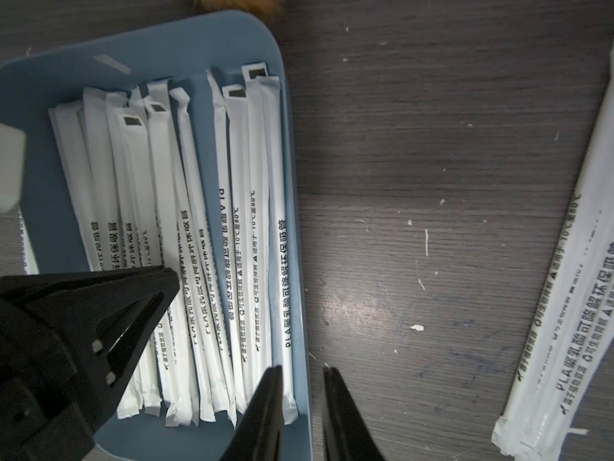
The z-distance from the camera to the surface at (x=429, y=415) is 7 inches.
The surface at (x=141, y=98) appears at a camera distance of 7 inches.
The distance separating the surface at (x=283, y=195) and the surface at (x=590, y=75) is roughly 7 inches.
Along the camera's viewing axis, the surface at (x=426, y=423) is 7 inches out.
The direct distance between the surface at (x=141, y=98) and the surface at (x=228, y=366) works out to 7 inches.
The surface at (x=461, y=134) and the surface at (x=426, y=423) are 7 inches apart.
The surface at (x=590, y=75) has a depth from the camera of 5 inches.
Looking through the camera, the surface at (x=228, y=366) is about 8 inches away.
